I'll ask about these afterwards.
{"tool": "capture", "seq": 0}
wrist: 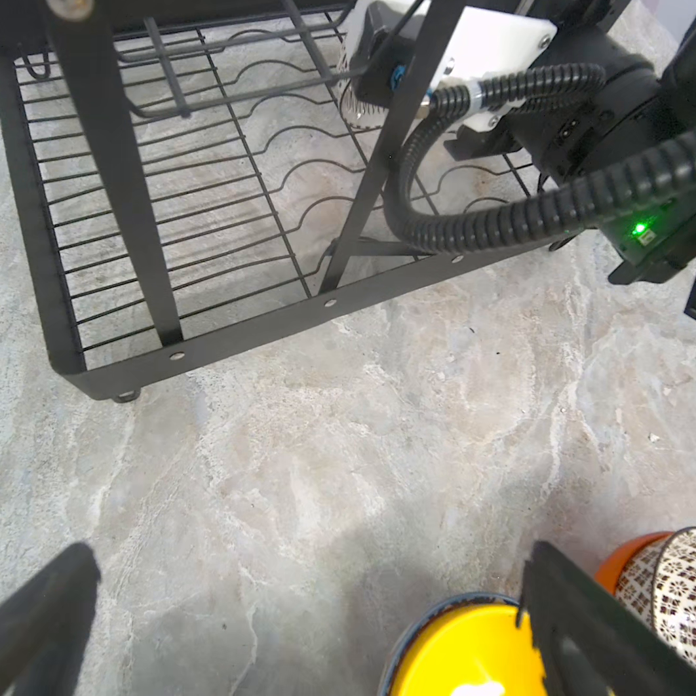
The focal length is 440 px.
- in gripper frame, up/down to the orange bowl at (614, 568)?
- down 5.8 inches
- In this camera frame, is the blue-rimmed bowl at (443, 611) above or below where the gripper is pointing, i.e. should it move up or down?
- down
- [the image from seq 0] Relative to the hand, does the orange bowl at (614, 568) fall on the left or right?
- right
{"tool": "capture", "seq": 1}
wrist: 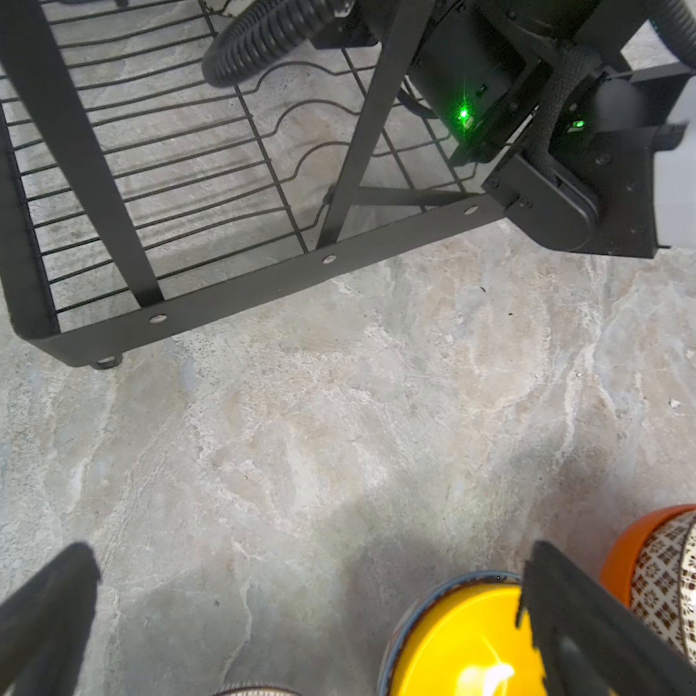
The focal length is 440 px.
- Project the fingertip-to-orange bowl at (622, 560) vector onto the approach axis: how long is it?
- 3.5 inches
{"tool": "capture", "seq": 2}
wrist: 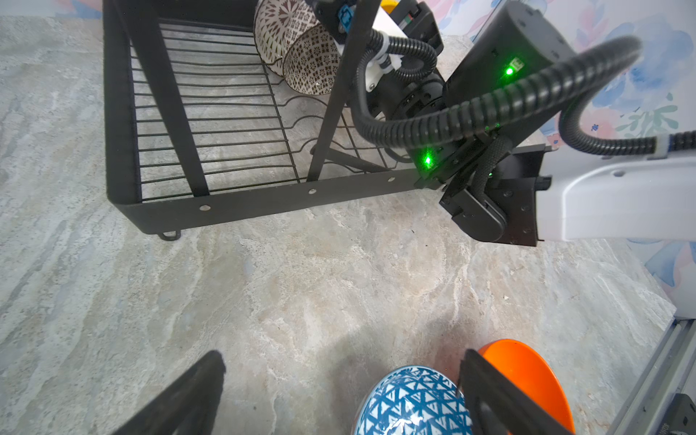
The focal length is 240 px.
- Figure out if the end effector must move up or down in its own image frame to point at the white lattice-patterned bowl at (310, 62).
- up
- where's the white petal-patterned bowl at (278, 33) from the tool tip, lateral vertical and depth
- left 2.8 inches, up 5.7 inches, forward 11.4 inches
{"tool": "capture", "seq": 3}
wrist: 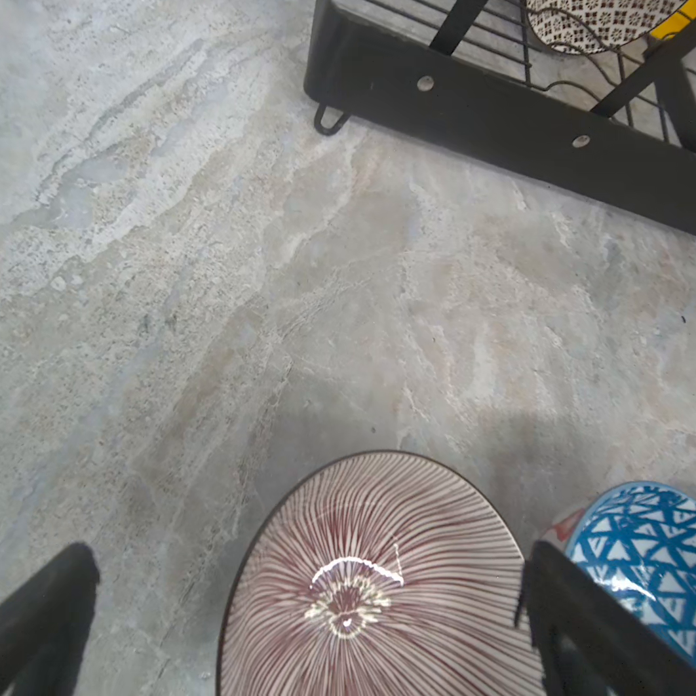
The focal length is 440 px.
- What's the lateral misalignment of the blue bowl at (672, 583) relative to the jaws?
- right 7.0 inches
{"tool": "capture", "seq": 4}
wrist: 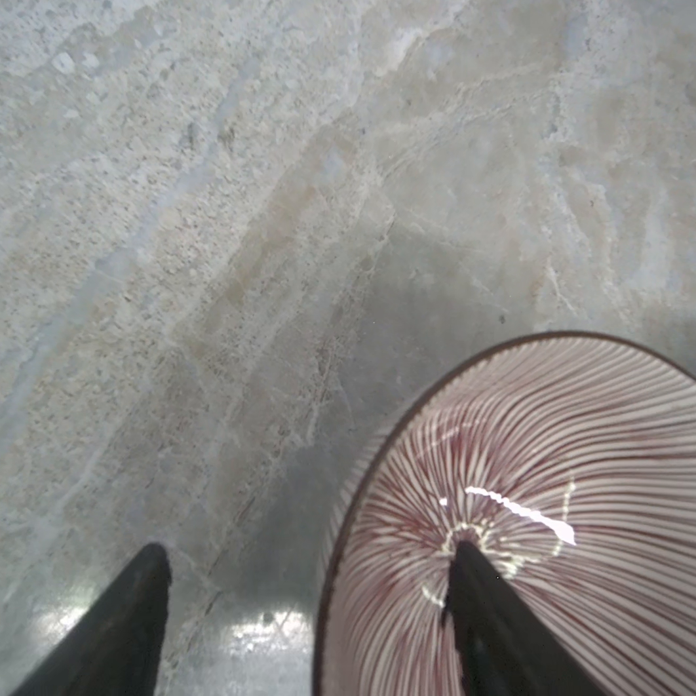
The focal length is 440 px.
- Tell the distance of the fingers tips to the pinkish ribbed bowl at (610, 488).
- 3.4 inches
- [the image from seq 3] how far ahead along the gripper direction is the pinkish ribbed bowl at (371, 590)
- 2.2 inches
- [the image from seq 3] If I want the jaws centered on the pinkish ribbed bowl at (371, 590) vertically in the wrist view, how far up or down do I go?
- down 3.8 inches
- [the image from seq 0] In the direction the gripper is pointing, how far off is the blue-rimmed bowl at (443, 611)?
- 2.9 inches
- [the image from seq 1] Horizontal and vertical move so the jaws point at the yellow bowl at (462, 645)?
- right 2.8 inches, down 5.0 inches
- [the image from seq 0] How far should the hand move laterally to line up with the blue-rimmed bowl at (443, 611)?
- right 2.7 inches
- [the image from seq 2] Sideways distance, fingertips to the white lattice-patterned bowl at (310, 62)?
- left 1.5 inches
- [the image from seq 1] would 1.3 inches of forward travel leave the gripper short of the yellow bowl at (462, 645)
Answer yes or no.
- yes
